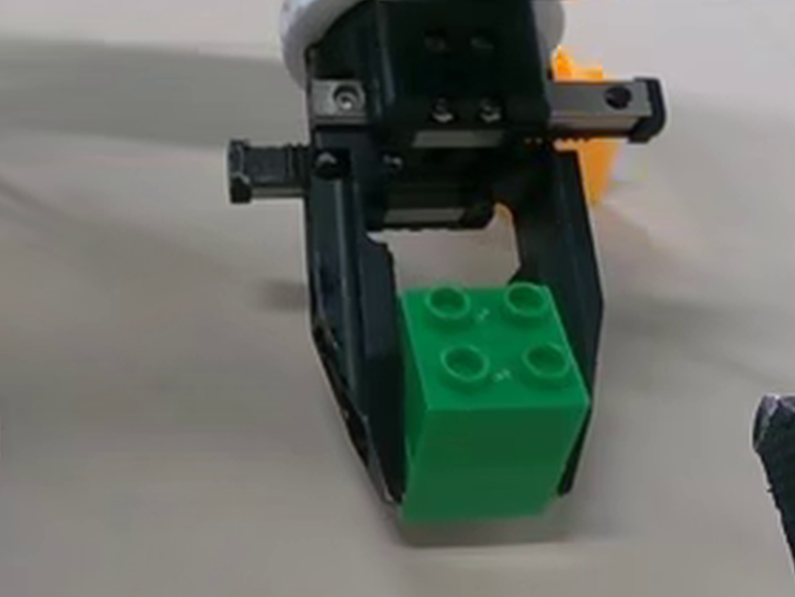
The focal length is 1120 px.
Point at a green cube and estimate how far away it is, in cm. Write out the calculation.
Pixel: (496, 394)
Endpoints: (494, 290), (497, 516)
Size in the image = sqrt((497 - 494)**2 + (516 - 290)**2) = 226 px
Actual size ~ 4.6 cm
Distance from the camera = focal length * actual size / size in the image = 1120 * 4.6 / 226 = 22.8 cm
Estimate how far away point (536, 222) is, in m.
0.249
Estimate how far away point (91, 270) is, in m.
0.290
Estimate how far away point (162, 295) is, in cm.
28.4
